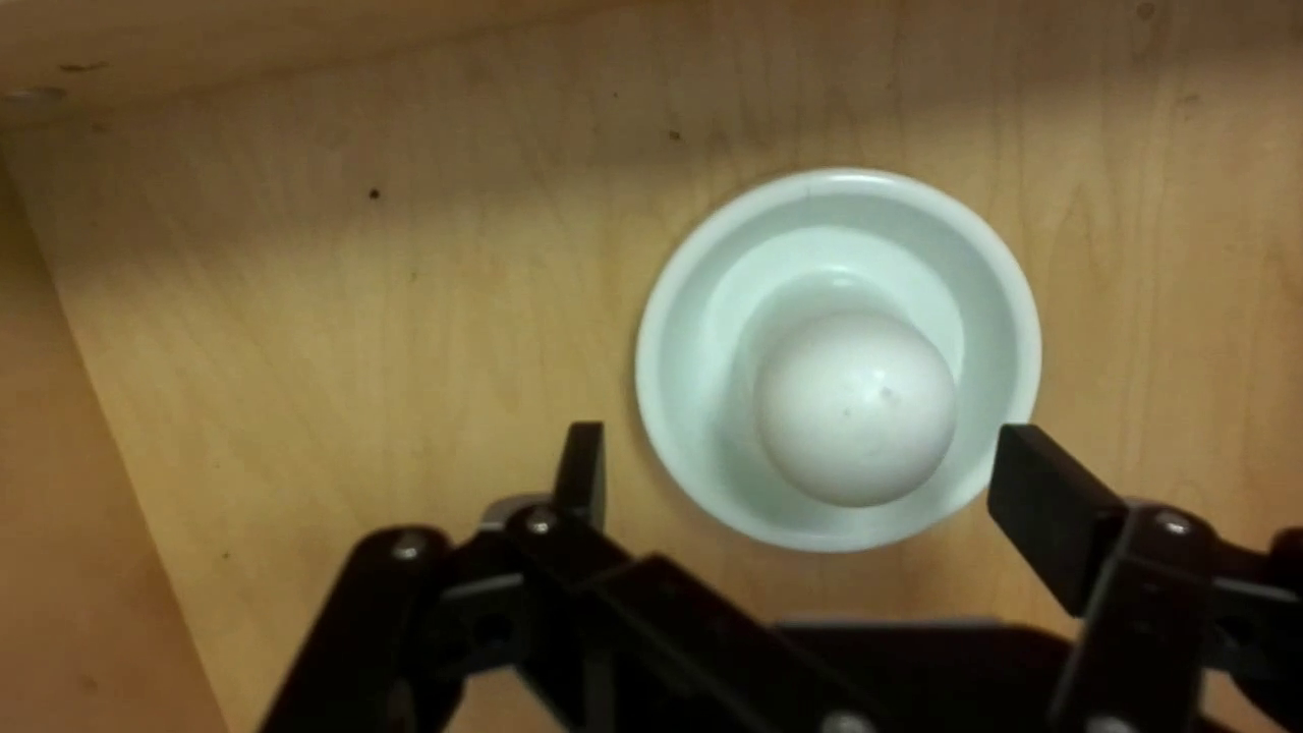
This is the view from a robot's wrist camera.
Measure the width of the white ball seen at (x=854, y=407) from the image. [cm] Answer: approx. 4.2 centimetres
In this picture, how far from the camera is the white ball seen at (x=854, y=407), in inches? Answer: approx. 5.8 inches
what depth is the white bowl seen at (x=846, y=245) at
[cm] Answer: approx. 19.3 centimetres
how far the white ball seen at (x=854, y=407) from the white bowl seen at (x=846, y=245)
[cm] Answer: approx. 6.0 centimetres
